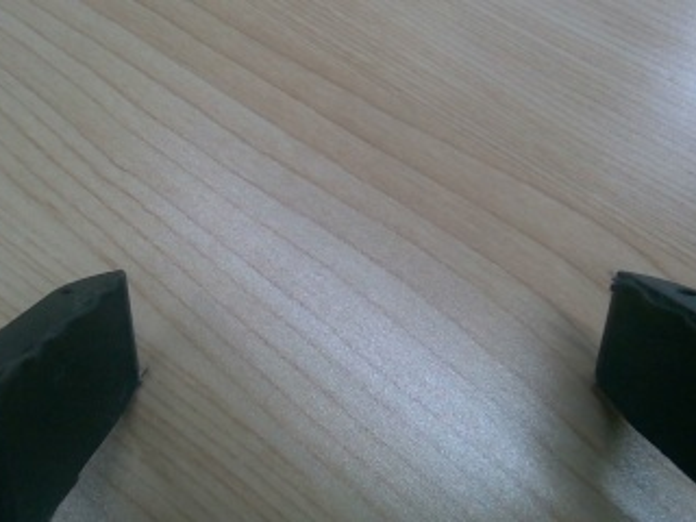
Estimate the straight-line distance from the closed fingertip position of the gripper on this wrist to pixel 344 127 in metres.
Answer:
0.046

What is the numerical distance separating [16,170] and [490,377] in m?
0.123

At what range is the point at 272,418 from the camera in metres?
0.091

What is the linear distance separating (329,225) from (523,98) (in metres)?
0.067

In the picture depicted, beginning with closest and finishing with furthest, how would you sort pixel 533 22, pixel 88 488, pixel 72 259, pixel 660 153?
pixel 88 488 → pixel 72 259 → pixel 660 153 → pixel 533 22

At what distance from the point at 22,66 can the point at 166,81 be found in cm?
4.3

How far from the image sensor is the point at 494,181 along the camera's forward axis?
119 mm

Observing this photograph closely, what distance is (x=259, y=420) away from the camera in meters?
0.091

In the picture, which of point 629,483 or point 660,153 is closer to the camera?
point 629,483

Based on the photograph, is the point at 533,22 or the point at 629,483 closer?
the point at 629,483

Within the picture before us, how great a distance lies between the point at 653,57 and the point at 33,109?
176 millimetres

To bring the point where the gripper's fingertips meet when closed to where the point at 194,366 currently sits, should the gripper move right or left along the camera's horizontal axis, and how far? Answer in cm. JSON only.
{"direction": "left", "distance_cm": 3.4}

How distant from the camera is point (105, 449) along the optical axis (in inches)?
3.44

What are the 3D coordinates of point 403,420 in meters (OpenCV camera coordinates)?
(0.011, 0.031, 0.093)

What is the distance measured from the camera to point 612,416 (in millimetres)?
95

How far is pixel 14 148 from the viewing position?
117 millimetres

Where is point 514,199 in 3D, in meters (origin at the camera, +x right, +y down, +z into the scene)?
(0.040, -0.015, 0.117)

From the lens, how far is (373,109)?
0.419 ft

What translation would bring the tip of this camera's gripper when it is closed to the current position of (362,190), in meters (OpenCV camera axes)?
(0.001, -0.026, 0.003)

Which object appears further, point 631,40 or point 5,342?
point 631,40

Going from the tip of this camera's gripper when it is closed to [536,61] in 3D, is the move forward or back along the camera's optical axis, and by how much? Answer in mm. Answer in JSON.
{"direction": "forward", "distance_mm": 26}

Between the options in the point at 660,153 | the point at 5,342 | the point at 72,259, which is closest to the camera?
the point at 5,342

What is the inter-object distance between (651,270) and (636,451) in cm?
4.1

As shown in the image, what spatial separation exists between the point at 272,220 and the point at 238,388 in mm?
39

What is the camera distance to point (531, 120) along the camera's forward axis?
0.128 metres

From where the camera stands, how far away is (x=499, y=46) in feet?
0.463

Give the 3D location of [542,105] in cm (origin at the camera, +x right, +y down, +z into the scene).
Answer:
(5.3, -4.2, 13.1)
